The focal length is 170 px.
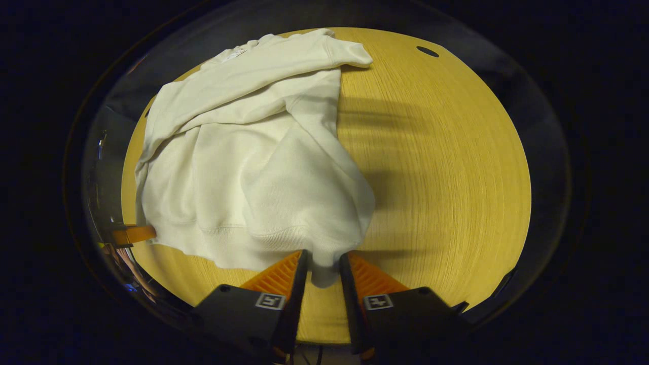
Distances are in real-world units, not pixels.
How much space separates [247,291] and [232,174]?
13.4 cm

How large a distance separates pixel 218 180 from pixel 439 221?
0.790ft

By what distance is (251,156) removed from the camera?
0.510 ft

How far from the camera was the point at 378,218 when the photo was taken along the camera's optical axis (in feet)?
0.468

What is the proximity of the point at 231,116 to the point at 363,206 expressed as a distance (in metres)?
0.194

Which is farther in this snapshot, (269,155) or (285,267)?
(269,155)

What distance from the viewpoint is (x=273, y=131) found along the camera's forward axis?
0.528ft

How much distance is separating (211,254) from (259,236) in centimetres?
8.7

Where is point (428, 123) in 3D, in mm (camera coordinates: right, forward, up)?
(121, 148, 83)

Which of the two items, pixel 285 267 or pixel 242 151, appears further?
pixel 242 151

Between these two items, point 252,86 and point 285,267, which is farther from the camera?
point 252,86

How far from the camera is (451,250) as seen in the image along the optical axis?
0.127 metres

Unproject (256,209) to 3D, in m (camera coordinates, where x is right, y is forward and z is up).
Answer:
(-0.063, 0.139, -0.024)

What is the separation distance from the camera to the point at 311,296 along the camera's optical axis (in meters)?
0.140

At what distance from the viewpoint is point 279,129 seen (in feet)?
0.527

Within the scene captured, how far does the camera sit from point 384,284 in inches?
3.26

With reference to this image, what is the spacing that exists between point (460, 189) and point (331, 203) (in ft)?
0.477

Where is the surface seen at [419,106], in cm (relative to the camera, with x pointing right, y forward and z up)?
(11.6, 15.2, 11.2)

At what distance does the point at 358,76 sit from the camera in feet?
0.543

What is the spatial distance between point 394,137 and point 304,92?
11.3 centimetres

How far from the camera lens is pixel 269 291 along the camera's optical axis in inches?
2.96
